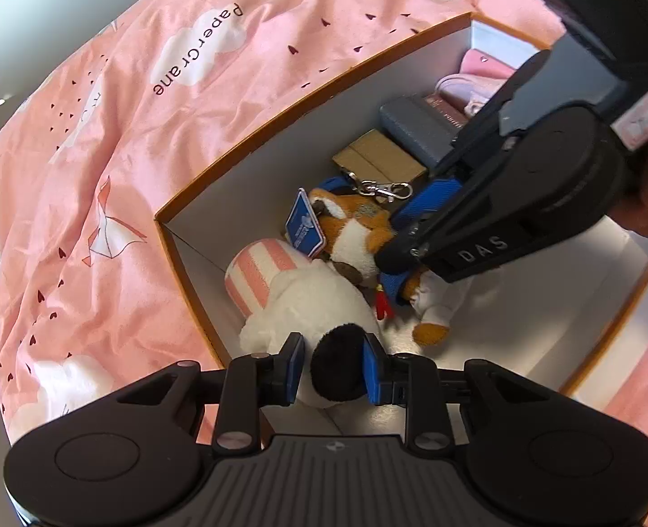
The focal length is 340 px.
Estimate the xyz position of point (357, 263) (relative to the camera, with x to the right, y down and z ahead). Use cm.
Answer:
(2.0, 0.0, 19.6)

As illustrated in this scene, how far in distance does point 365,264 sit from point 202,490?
6.28 inches

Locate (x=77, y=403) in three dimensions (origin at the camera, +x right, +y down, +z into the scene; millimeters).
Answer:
(-194, 109, 194)

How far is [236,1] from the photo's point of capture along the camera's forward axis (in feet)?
1.21

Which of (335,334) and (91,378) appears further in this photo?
(91,378)

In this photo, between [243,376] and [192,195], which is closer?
[243,376]

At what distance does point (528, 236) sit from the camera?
0.281 ft

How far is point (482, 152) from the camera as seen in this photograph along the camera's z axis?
0.16 metres

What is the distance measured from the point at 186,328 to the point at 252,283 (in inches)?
4.16

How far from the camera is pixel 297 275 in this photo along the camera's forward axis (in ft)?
0.58

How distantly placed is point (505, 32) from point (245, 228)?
10.51 inches

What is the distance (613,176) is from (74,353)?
0.38 m

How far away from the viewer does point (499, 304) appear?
221 mm

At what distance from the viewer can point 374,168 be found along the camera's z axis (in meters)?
0.23

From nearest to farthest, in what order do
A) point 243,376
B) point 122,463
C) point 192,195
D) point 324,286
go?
point 122,463
point 243,376
point 324,286
point 192,195

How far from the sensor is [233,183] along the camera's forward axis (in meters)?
0.20

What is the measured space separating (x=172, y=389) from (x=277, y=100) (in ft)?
1.03

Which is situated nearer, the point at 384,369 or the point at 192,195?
the point at 384,369

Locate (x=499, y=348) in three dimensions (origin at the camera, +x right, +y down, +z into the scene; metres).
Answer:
(0.124, 0.060, 0.209)

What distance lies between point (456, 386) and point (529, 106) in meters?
0.11

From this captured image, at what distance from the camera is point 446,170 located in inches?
7.04

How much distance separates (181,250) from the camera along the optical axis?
189 mm

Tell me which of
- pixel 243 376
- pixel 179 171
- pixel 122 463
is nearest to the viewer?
pixel 122 463
